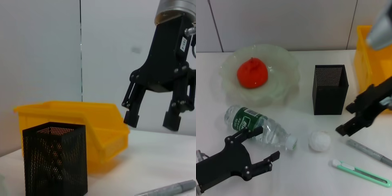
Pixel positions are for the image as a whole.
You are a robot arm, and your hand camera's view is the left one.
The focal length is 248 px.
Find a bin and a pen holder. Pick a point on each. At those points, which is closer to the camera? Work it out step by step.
Bin: at (101, 122), depth ~ 57.7 cm
Pen holder: at (54, 161), depth ~ 34.6 cm
Comparison: 34.6 < 57.7
Answer: pen holder
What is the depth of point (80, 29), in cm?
88.9
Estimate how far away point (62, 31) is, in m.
0.801
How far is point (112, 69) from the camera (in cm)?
84.8
